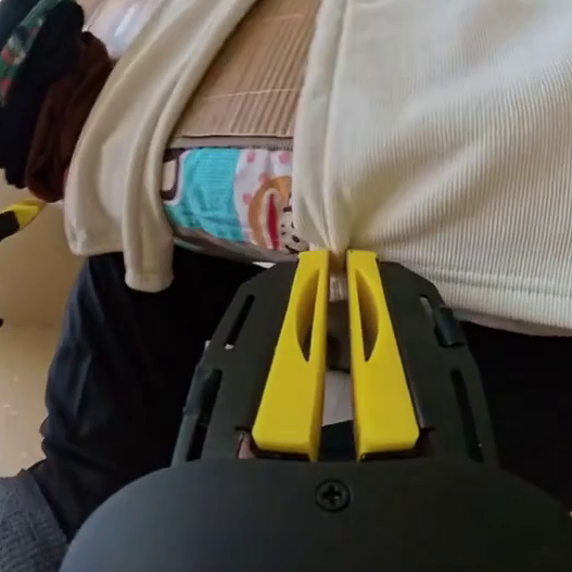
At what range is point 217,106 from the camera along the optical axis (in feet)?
0.790

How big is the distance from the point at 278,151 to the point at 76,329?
41.8cm

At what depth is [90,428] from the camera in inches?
14.09

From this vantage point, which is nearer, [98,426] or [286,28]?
[286,28]

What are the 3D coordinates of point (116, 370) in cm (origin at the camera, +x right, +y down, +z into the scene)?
(-24.1, 12.1, 38.7)

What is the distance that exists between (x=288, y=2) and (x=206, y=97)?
0.129 meters

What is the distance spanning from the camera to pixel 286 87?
0.205 m

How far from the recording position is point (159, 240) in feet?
0.959

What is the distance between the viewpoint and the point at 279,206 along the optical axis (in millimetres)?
214

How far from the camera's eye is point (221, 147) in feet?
0.765

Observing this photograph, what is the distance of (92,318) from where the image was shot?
41.1 centimetres

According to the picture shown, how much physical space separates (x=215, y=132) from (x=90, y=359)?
0.362 meters

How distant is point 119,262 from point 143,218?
18.9 cm

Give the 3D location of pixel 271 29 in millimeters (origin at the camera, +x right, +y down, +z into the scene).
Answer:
(-21, -240, 222)

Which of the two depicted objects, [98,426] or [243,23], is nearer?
[243,23]

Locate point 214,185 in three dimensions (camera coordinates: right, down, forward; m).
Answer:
(-0.062, -0.083, 0.241)

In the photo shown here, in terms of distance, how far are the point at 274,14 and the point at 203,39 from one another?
77 mm

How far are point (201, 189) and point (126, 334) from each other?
268mm

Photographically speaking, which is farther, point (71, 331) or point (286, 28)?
point (71, 331)

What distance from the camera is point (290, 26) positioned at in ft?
0.695

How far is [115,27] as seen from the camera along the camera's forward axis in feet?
1.802
